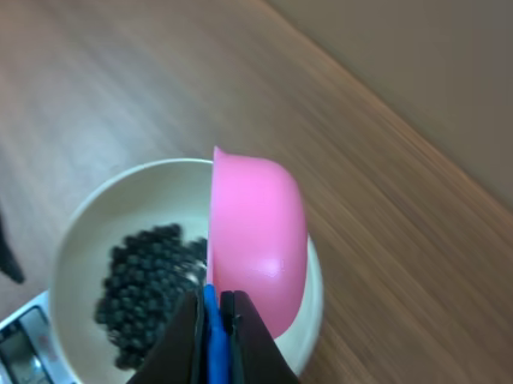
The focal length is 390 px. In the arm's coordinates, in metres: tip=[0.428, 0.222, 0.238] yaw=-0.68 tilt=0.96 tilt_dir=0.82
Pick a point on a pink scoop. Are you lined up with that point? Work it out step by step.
Pink scoop: at (257, 250)
Going straight down, the gripper lands at: (188, 366)
Offset right in the picture: about 0.013 m
Offset up in the picture: about 0.020 m
Picture right, in the arm's axes = (cos(yaw), sin(yaw)) = (cos(-0.68), sin(-0.68)) = (0.778, -0.629)
Picture up, in the arm's axes = (-sin(yaw), cos(yaw)) = (0.629, 0.778)
Move = offset right * picture right + offset up * picture up = 0.013 * (0.778, -0.629) + 0.020 * (0.629, 0.778) = (0.023, 0.007) m
New position = tip + move = (0.428, 0.222) + (0.023, 0.007) = (0.451, 0.229) m
Length of the move = sqrt(0.023^2 + 0.007^2) = 0.024 m
Lined up (within 0.02 m)? 0.024 >= 0.02, so no
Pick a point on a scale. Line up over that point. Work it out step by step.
Scale: at (13, 358)
Going straight down, the gripper lands at: (188, 366)
Offset right in the picture: about -0.131 m
Offset up in the picture: about 0.002 m
Picture right, in the arm's axes = (cos(yaw), sin(yaw)) = (cos(-0.68), sin(-0.68)) = (0.778, -0.629)
Picture up, in the arm's axes = (-sin(yaw), cos(yaw)) = (0.629, 0.778)
Move = offset right * picture right + offset up * picture up = -0.131 * (0.778, -0.629) + 0.002 * (0.629, 0.778) = (-0.101, 0.084) m
New position = tip + move = (0.428, 0.222) + (-0.101, 0.084) = (0.327, 0.306) m
Length of the move = sqrt((-0.101)^2 + 0.084^2) = 0.131 m
Lined up before the move (within 0.02 m)? 0.131 >= 0.02, so no
